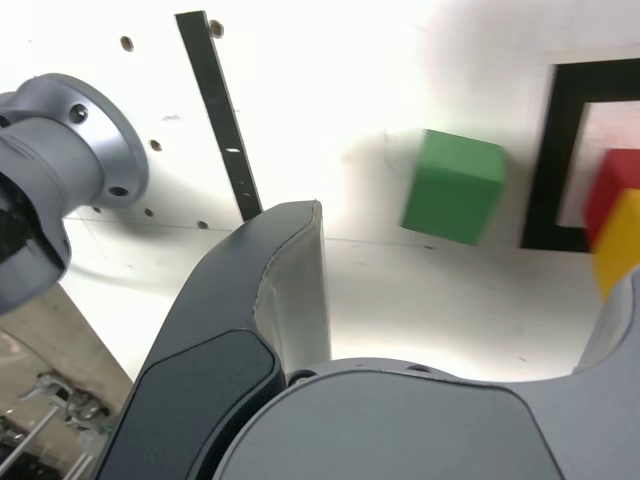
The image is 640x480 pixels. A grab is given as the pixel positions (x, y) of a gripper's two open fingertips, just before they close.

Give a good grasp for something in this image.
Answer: [[394, 164], [513, 188]]

